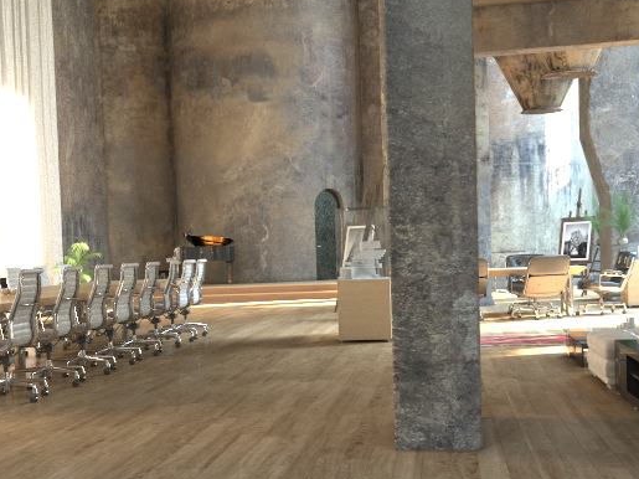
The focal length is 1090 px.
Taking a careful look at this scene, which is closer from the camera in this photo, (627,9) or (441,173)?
(441,173)

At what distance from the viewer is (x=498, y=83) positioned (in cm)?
2665

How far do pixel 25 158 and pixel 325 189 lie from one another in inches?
336

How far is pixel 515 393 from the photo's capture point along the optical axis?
787 centimetres

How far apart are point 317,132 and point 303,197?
167 cm

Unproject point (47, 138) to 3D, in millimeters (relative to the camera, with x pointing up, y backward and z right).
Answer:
(2191, -23285, -5854)

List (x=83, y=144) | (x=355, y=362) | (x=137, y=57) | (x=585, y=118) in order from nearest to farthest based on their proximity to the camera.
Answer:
(x=355, y=362), (x=585, y=118), (x=83, y=144), (x=137, y=57)

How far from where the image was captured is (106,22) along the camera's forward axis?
2802 centimetres

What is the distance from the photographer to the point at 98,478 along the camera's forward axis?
517 cm

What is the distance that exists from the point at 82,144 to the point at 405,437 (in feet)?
70.7

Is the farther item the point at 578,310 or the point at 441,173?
the point at 578,310

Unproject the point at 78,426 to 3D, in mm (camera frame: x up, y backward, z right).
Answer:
(-1198, -6835, -1544)

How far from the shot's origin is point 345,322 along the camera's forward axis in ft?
41.3

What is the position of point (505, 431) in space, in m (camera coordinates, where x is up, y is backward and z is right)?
(-1.10, -6.30, 1.05)

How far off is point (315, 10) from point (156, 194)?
616 centimetres

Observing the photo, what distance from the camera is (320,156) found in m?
27.6

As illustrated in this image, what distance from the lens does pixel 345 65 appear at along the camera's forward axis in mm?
28252

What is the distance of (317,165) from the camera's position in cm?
2755

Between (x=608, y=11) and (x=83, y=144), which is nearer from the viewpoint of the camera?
(x=608, y=11)

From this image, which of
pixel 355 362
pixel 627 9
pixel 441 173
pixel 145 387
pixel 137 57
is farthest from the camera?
pixel 137 57

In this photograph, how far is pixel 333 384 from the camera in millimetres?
8735

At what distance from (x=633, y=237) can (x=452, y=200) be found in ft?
47.5

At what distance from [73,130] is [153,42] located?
442 centimetres
